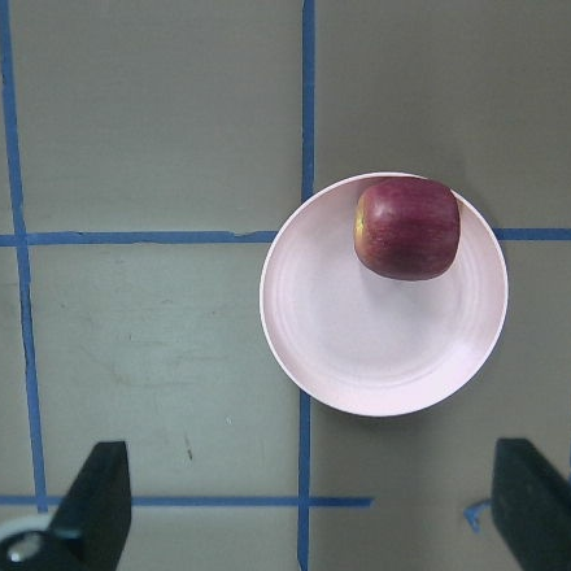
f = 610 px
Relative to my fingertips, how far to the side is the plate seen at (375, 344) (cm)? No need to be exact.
Right 7 centimeters.

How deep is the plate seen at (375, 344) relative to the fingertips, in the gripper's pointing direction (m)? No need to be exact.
0.35 meters.

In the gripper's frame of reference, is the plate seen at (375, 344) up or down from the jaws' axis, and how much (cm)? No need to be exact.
Down 6 centimeters.

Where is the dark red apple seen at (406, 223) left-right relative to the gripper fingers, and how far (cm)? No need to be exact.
Right 8 centimeters.

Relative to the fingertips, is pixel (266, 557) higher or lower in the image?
Lower.

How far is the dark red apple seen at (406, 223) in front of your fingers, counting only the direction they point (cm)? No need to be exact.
28 centimeters.

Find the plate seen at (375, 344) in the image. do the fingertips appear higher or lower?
Lower.

